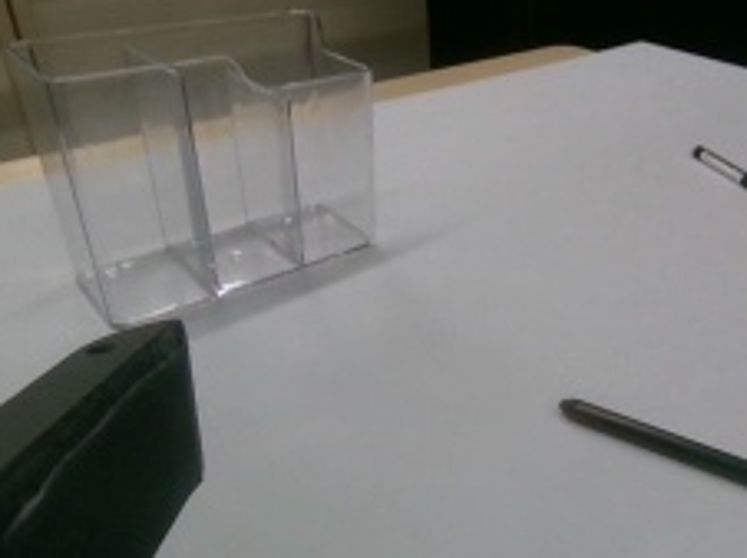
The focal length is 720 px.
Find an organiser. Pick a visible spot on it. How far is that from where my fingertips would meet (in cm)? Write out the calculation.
Where the fingertips would meet: pixel (528, 344), depth ≈ 11.4 cm
Organiser: pixel (199, 123), depth ≈ 26.7 cm
Forward = object depth − fingertip depth = 26.7 − 11.4 = 15.3 cm
Right of the fingertips ≈ -11.0 cm
Down from the fingertips ≈ -7.2 cm
Distance = √(forward² + right² + down²) = √(15.3² + (-11.0)² + (-7.2)²) = 20.2 cm
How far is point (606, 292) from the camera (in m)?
0.32
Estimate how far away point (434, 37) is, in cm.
150.4
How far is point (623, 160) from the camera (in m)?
0.46
